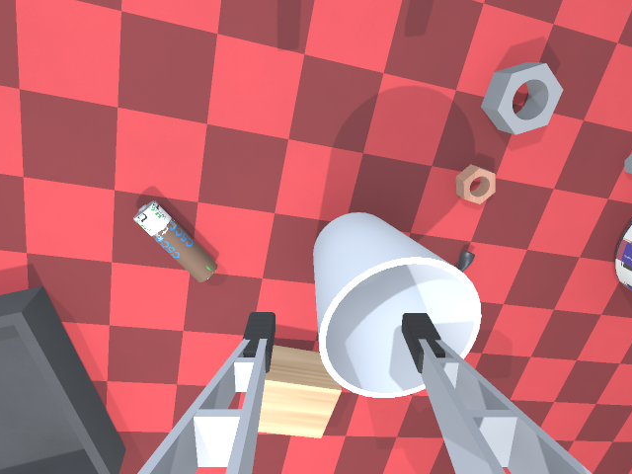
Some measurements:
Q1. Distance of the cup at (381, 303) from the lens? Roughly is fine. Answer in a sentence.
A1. The z-distance from the camera to the cup at (381, 303) is 25 centimetres.

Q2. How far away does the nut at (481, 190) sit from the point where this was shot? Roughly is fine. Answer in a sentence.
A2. The photo places the nut at (481, 190) at a depth of 25 centimetres.

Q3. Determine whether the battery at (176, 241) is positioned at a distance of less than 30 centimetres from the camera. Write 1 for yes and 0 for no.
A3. 1

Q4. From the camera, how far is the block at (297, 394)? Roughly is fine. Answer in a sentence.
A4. Along the camera's viewing axis, the block at (297, 394) is 25 centimetres out.

